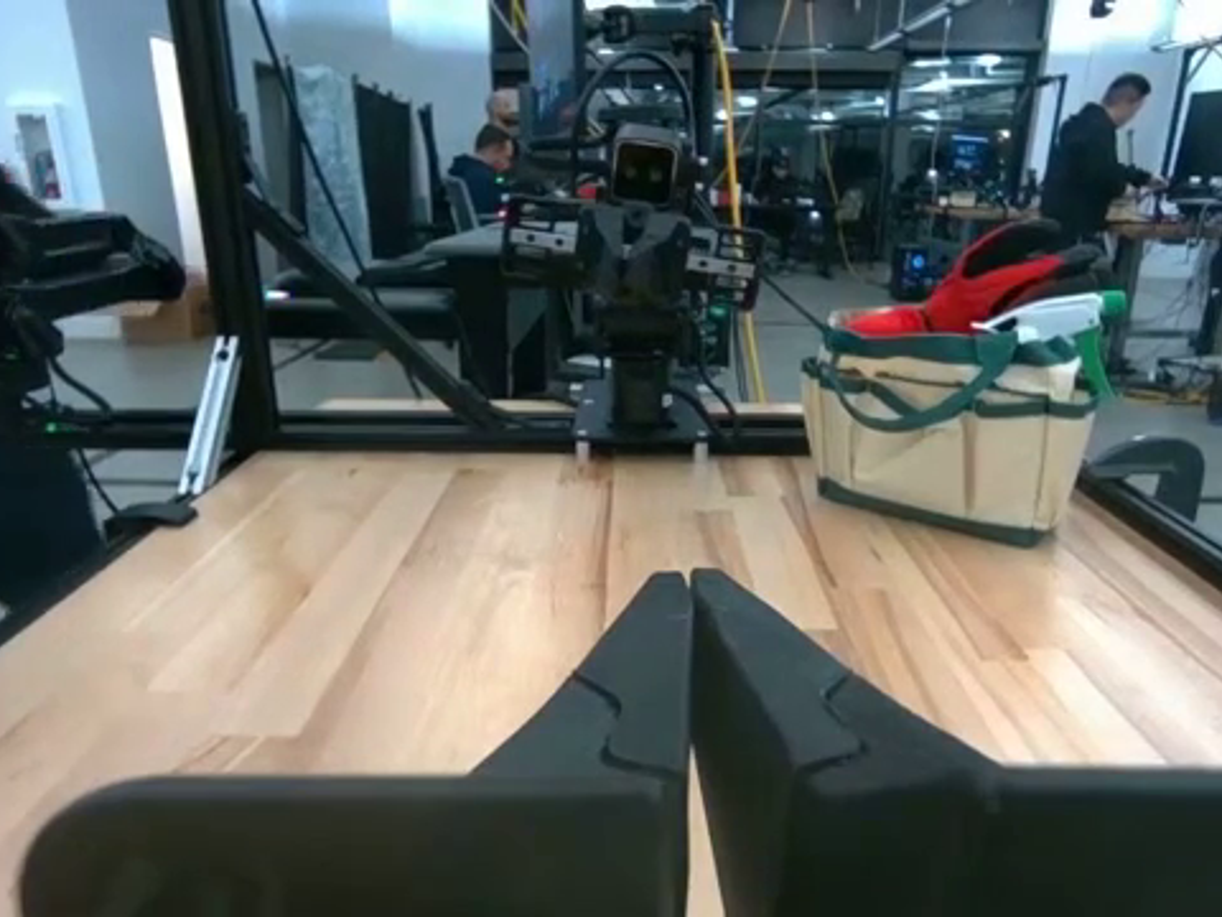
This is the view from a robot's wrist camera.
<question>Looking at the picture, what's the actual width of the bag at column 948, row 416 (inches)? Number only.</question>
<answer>5.3</answer>
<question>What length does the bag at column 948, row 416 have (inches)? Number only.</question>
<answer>7.7</answer>
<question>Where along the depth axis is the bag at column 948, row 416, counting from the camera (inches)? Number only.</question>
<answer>22.0</answer>
